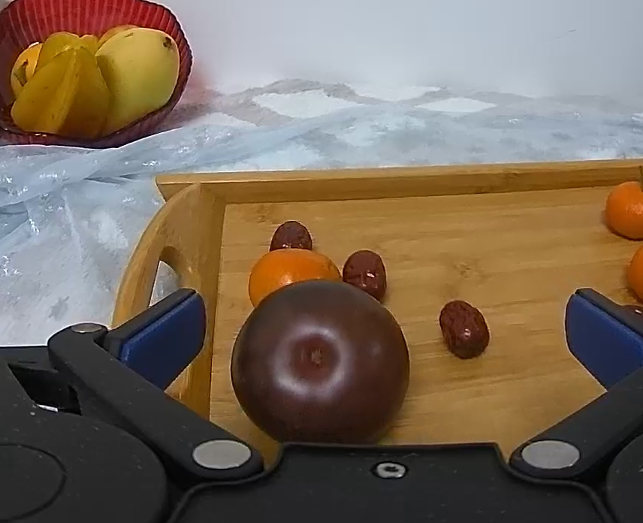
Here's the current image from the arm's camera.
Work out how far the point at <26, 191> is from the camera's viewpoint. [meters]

0.349 meters.

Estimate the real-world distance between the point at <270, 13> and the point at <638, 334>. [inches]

23.1 inches.

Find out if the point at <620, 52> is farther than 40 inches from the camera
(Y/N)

N.

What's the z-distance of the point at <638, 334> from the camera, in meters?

0.099 meters.

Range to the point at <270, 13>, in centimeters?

59.1 centimeters.

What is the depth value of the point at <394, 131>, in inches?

18.9 inches.

